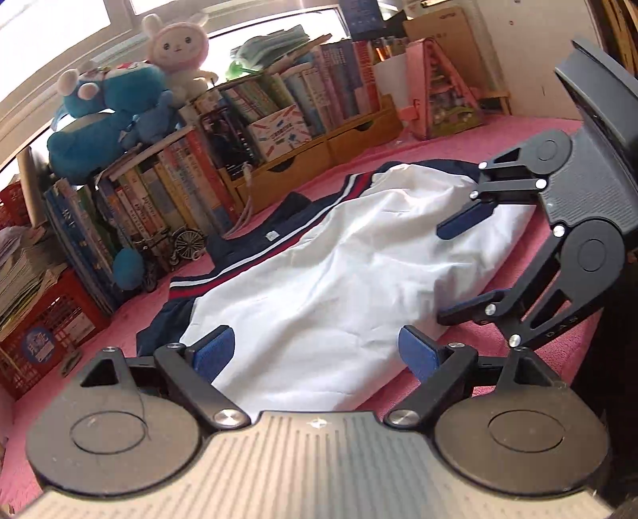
does the camera sit more than 1 metre from the point at (x=184, y=190)
(Y/N) Answer: N
What's the depth to the point at (x=356, y=148)? Reply in plain English. Answer: 0.672 metres from the camera.
Now find how far the point at (x=349, y=394) is from the point at (x=462, y=357). Reply in plain English. Answer: About 0.090 metres apart.
